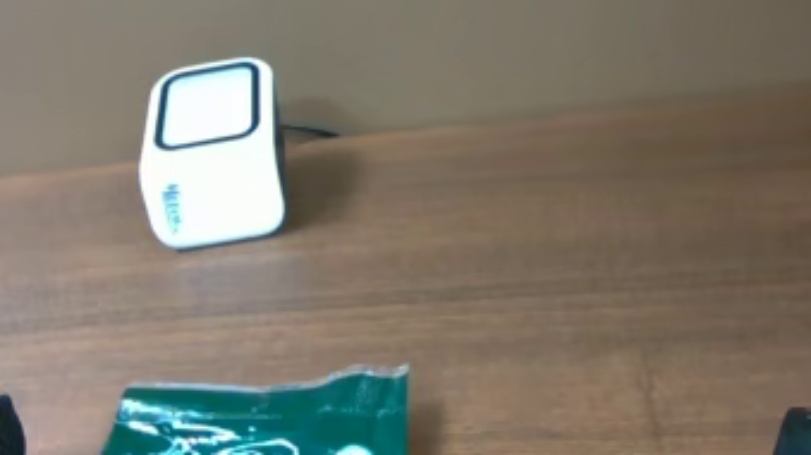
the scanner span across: 10cm
